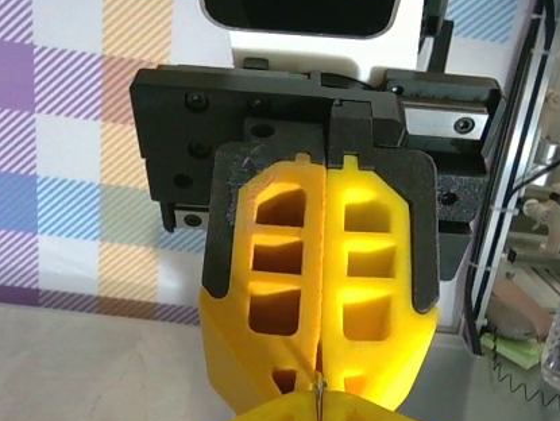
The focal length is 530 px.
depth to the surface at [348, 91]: 143mm
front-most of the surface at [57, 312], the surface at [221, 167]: the surface at [221, 167]
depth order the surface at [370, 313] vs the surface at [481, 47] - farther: the surface at [481, 47]
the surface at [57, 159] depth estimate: 759mm
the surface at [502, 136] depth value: 700mm
